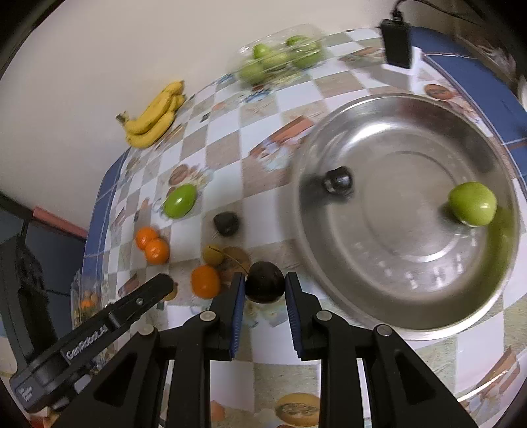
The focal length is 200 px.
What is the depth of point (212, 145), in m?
0.296
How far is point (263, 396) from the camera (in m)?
0.147
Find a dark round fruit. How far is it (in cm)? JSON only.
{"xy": [266, 282], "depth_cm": 11.8}
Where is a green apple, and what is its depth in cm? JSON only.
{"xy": [251, 73], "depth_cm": 27.7}
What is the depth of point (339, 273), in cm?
14.9
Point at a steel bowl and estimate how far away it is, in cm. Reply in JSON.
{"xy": [387, 249], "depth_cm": 14.7}
